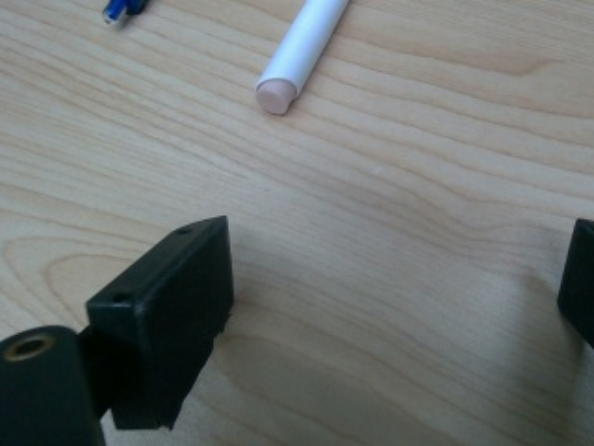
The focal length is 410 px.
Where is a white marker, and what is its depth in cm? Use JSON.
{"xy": [301, 51], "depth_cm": 12.7}
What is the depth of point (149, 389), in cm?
6.1
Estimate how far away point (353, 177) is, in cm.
11.9
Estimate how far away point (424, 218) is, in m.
0.11
